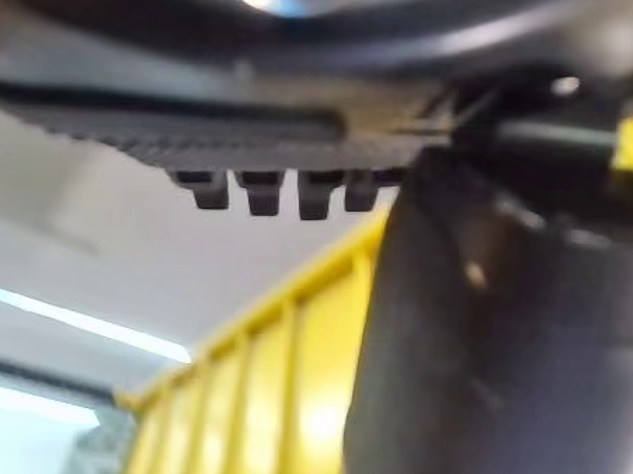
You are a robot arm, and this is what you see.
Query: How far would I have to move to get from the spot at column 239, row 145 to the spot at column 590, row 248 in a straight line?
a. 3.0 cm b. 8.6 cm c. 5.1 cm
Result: c
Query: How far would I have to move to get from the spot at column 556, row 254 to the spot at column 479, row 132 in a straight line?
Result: 1.9 cm.
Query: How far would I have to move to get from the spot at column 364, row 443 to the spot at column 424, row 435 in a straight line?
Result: 1.5 cm.
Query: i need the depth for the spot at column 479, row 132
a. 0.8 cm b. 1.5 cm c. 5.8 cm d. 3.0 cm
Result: c
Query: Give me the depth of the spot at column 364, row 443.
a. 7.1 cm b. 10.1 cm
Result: a
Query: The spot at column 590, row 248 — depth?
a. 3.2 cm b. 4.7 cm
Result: b
